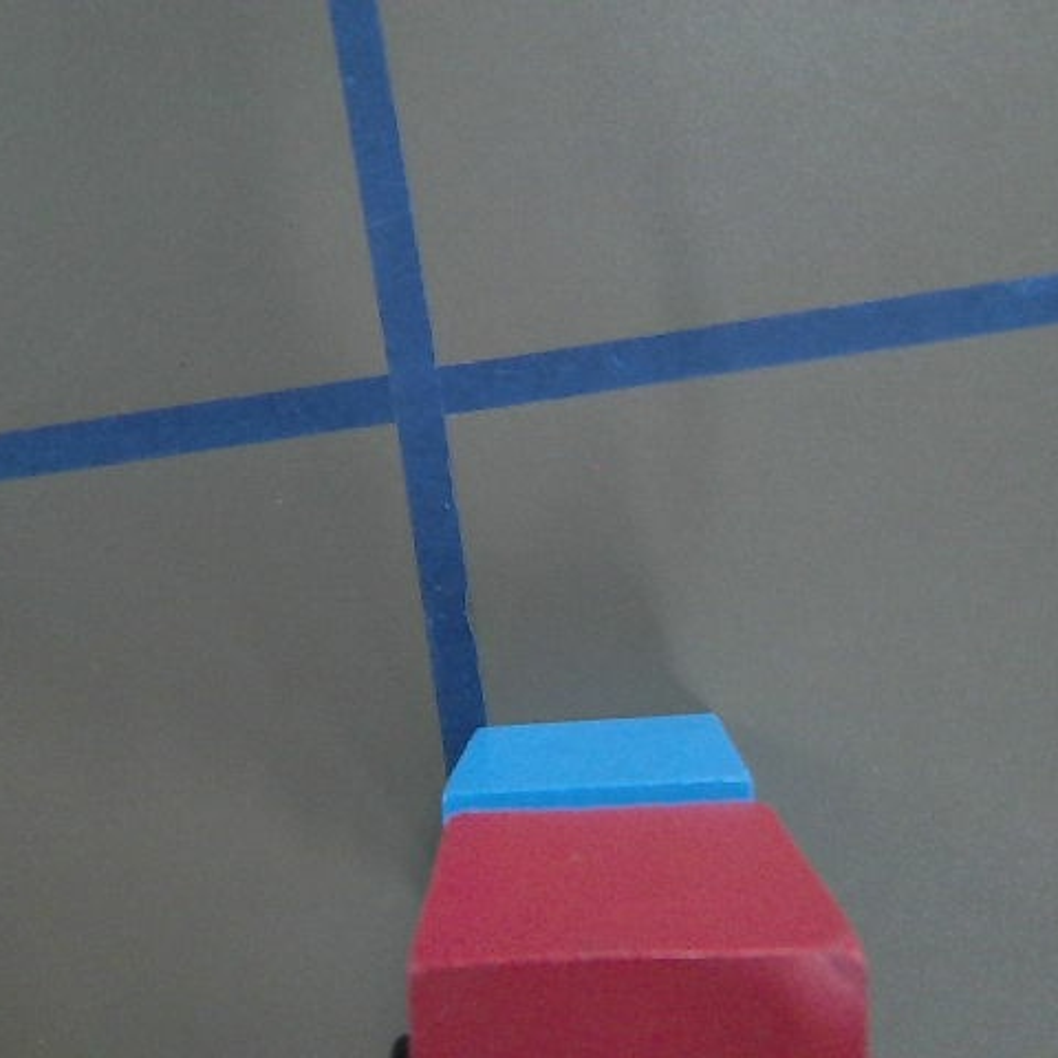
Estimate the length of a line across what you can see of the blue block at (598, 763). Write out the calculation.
Real size ≈ 5.1 cm
Opposite edges: (452, 774), (740, 754)
Size in pixels = sqrt((740 - 452)^2 + (774 - 754)^2) = 289 px
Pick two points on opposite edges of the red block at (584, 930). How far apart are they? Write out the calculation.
Real size ≈ 5.2 cm
Opposite edges: (419, 930), (851, 930)
Size in pixels = 851 - 419 = 432 px
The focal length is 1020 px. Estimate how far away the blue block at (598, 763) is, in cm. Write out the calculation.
Distance = focal length * real size / size in pixels = 1020 * 5.1 / 289 = 18.0 cm
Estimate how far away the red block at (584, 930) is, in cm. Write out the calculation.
Distance = focal length * real size / size in pixels = 1020 * 5.2 / 432 = 12.3 cm
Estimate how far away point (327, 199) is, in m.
0.21
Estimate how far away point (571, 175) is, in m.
0.21
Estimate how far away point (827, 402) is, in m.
0.21
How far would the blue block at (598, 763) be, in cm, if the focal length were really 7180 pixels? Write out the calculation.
Distance = focal length * real size / size in pixels = 7180 * 5.1 / 289 = 126.7 cm
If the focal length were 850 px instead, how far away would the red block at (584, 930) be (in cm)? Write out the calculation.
Distance = focal length * real size / size in pixels = 850 * 5.2 / 432 = 10.2 cm
